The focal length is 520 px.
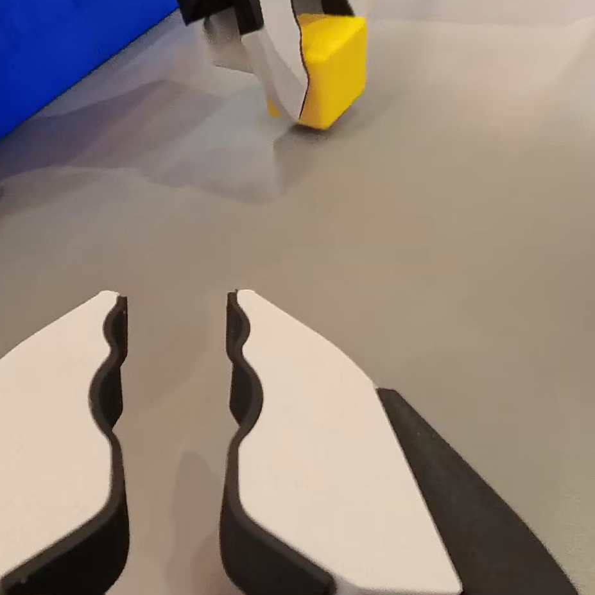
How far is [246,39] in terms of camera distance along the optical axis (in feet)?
0.870

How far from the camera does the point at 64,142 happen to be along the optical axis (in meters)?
0.355

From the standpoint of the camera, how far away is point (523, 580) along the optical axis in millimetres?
69

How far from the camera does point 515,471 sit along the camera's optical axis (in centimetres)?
17.8

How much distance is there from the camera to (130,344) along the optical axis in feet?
0.733

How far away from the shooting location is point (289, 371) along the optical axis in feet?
0.325

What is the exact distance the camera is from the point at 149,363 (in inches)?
8.46

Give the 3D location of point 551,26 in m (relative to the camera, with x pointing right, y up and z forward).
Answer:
(0.141, 0.159, 0.368)

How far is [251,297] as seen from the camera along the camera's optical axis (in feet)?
0.401

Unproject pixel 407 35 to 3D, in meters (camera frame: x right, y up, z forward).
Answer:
(0.065, 0.173, 0.389)

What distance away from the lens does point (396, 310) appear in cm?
22.6
